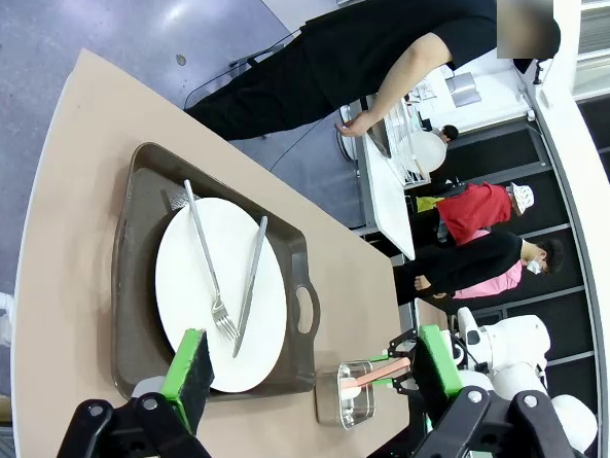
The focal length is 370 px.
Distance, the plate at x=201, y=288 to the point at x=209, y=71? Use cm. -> 192.3cm
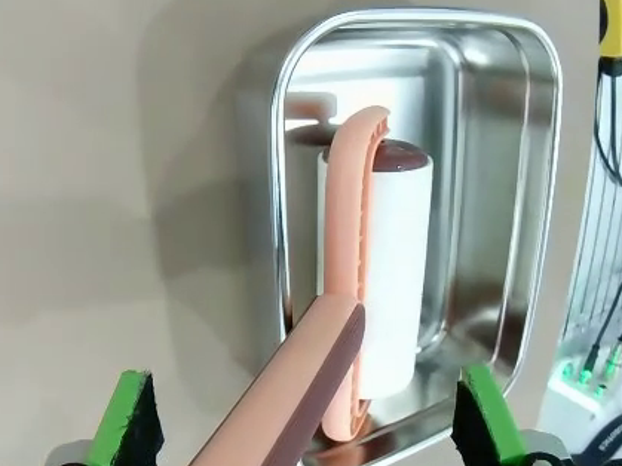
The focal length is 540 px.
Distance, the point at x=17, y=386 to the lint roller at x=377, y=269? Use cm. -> 15.1cm
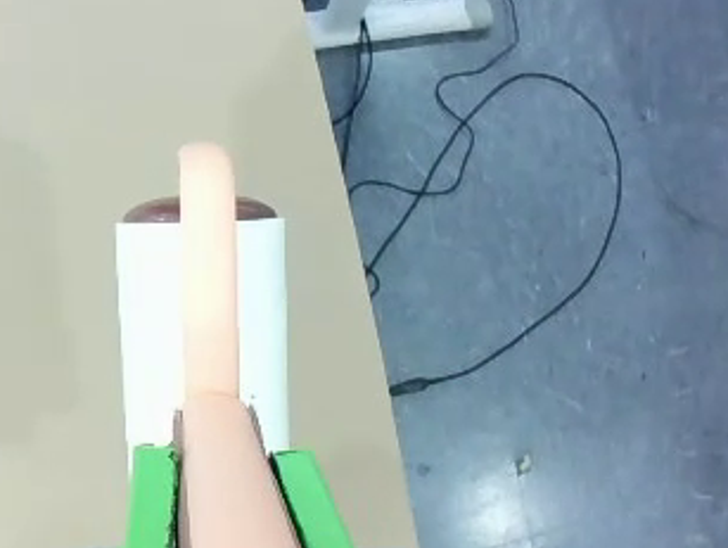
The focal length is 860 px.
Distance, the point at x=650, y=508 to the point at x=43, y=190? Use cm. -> 112.7cm
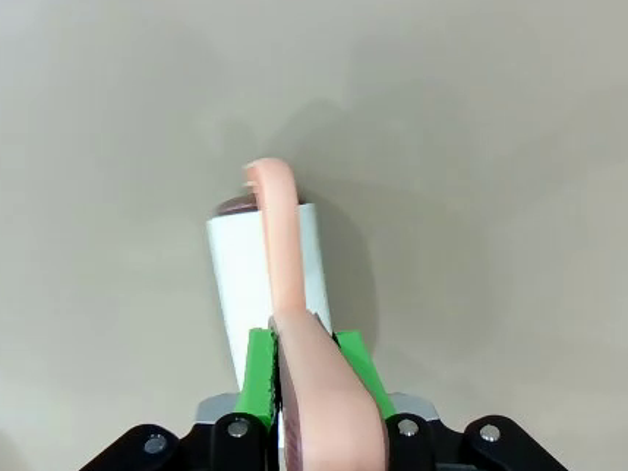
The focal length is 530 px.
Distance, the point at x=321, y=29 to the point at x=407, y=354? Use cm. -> 15.8cm
